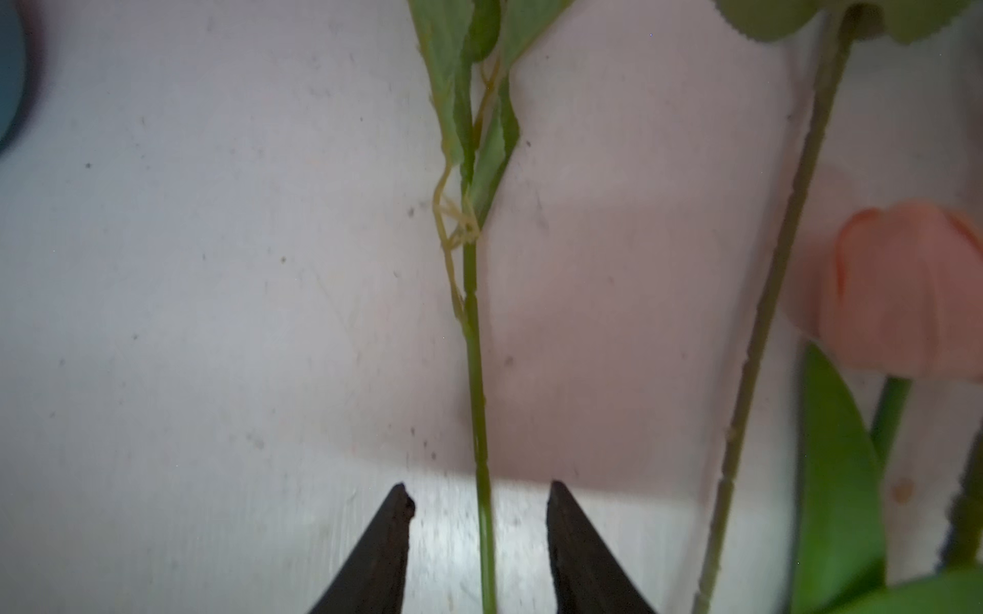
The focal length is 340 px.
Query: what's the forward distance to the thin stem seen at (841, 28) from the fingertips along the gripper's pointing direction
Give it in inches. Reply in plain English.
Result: Counting only the direction the gripper points, the thin stem seen at (841, 28) is ahead of the jaw tips by 3.1 in.
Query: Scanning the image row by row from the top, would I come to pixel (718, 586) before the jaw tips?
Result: No.
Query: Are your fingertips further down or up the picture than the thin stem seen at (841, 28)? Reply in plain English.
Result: In the picture, the fingertips appear further down.
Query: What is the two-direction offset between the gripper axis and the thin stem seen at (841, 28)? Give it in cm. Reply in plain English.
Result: The alignment correction needed for the thin stem seen at (841, 28) in the end effector's frame is 12.1 cm to the right and 11.4 cm up.
